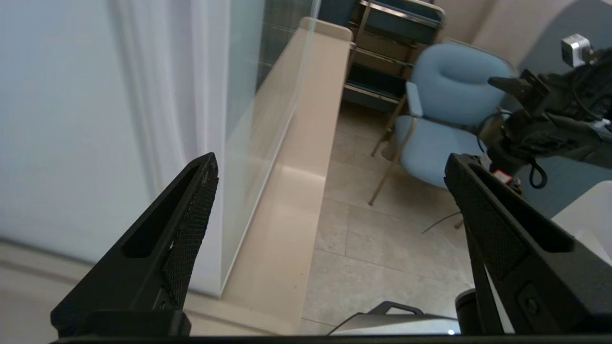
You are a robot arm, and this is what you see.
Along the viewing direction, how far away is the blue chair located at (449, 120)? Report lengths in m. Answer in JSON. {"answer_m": 1.785}
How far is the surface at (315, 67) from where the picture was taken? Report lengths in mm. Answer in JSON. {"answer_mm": 778}
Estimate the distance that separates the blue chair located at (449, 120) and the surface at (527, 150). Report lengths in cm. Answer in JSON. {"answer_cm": 121.6}
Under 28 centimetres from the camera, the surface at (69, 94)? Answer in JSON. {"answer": true}
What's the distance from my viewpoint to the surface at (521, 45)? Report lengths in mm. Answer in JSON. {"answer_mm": 2068}
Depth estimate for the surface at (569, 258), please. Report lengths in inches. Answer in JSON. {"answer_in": 3.1}
